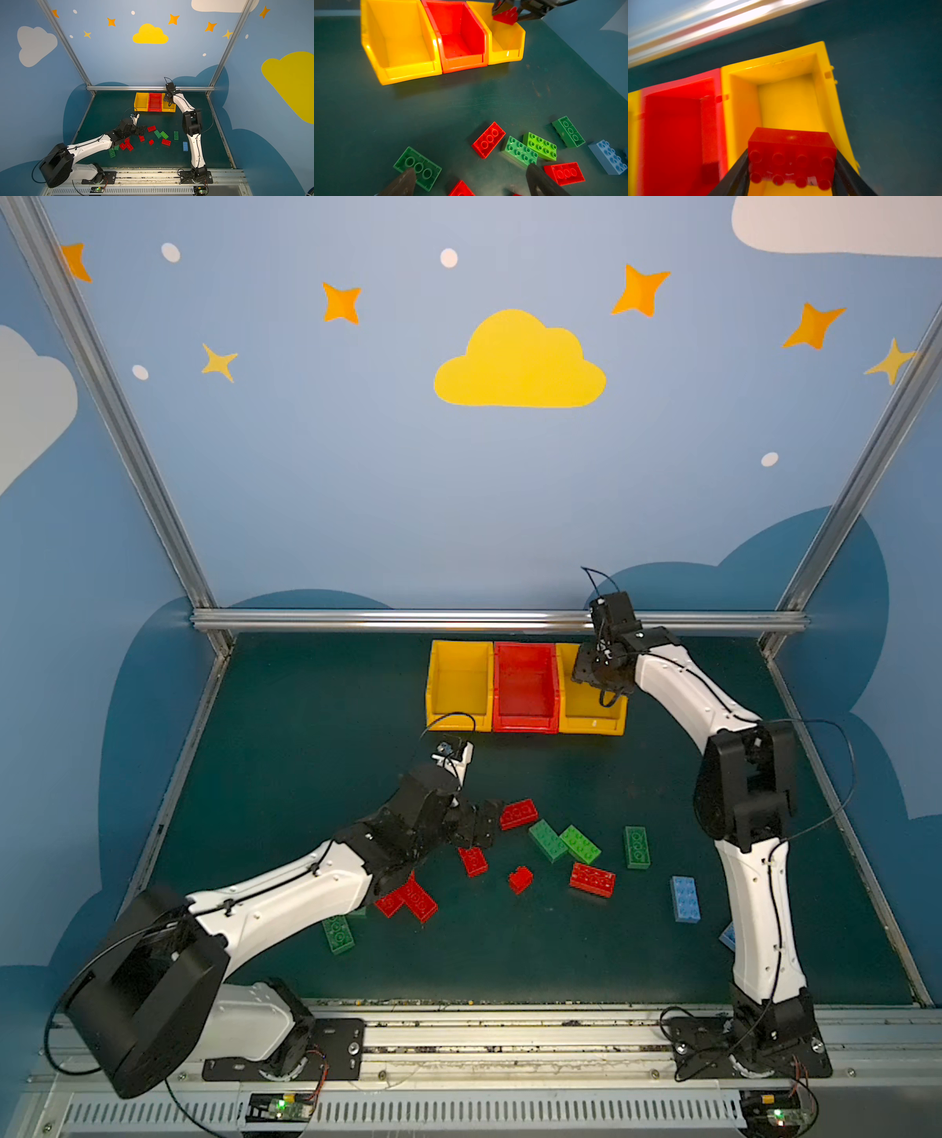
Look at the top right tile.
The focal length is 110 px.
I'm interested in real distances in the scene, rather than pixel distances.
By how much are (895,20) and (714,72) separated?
0.905 ft

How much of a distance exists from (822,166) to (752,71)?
10.8 cm

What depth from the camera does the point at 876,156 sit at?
6.22 inches

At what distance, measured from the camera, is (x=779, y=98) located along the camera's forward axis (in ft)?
0.61

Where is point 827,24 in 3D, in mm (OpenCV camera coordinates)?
(73, -109, 193)

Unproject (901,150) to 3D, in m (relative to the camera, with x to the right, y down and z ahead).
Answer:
(0.163, 0.078, 0.154)

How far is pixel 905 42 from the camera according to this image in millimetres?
170

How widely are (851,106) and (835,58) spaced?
0.08m

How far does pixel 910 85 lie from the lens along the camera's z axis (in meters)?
0.16

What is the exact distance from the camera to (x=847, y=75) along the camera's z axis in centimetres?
17.7

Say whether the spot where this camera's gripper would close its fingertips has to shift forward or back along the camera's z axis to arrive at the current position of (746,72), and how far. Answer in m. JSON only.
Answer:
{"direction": "forward", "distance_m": 0.033}

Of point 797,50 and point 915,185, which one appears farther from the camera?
point 915,185

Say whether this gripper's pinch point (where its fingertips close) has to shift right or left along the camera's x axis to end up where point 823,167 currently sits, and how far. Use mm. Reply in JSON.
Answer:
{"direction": "right", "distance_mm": 24}

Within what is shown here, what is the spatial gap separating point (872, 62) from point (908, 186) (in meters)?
0.17

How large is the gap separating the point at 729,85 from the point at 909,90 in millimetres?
246

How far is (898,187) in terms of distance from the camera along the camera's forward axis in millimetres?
150

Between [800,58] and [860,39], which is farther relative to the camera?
[860,39]

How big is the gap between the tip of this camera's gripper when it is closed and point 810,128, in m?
0.09

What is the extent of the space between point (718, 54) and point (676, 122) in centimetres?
12.9

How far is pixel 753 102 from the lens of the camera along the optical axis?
164mm

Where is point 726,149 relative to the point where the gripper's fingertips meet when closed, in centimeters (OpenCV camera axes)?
(-5.9, 0.4, 1.6)

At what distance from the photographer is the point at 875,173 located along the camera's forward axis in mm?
156

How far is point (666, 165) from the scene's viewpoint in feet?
0.47

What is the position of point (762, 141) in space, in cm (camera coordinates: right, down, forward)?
(-1.4, 2.9, 6.9)

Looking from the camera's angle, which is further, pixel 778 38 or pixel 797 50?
pixel 778 38
